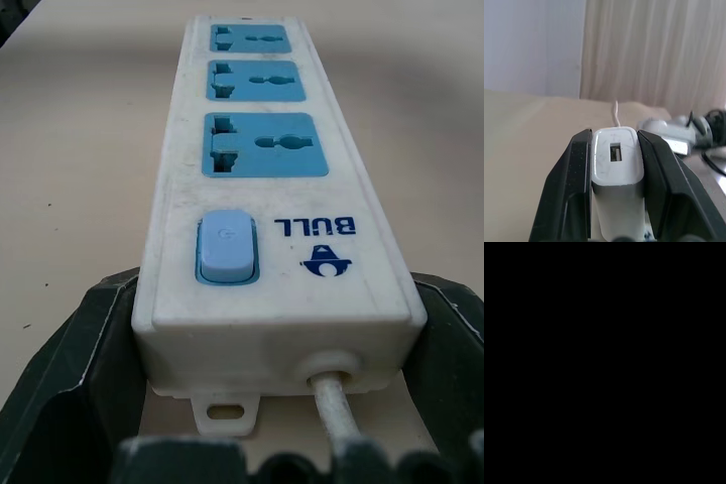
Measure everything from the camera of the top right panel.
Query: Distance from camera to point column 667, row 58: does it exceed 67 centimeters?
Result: yep
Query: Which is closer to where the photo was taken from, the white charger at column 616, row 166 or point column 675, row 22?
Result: the white charger at column 616, row 166
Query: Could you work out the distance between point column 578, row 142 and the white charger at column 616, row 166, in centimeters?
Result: 1.8 centimeters
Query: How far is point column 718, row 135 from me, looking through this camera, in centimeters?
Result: 31.1 centimeters
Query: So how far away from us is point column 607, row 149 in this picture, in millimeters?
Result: 85 millimeters
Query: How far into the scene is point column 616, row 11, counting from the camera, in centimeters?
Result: 125.6 centimeters
